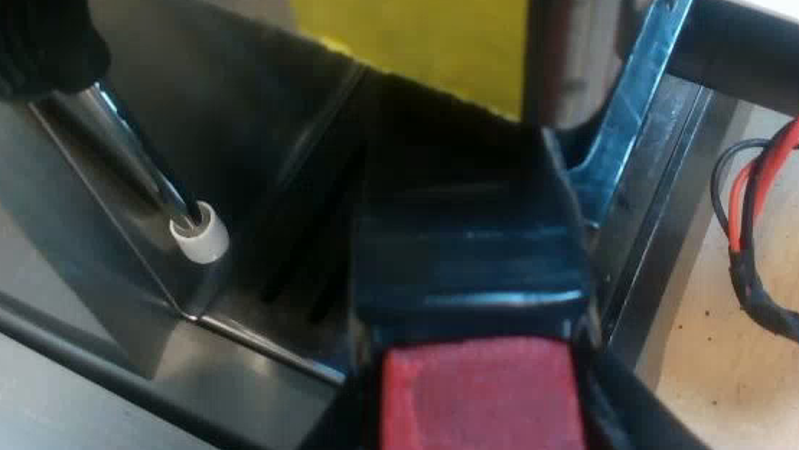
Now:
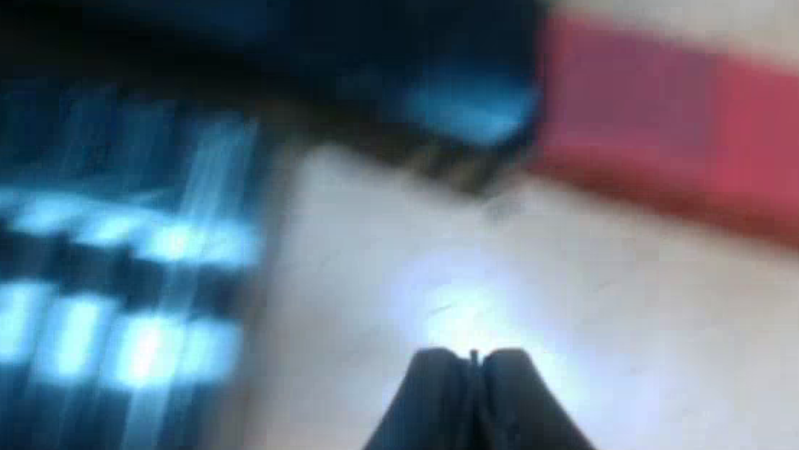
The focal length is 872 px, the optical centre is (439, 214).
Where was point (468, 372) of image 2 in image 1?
on the gripper
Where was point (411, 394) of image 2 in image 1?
on the gripper
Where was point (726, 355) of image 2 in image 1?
out of view
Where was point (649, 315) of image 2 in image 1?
out of view
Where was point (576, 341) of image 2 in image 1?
out of view
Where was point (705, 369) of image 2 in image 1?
out of view
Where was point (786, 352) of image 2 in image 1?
out of view
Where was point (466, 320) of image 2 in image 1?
out of view
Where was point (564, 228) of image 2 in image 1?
out of view
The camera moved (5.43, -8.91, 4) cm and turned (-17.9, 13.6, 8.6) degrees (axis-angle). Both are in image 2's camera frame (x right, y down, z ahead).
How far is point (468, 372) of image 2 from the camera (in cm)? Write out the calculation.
Same point in image 1: it moves with the camera, so can't triangulate
Depth by eye: about 11.0 cm
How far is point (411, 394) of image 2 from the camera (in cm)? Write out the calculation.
Same point in image 1: it moves with the camera, so can't triangulate
Depth by eye: about 10.1 cm
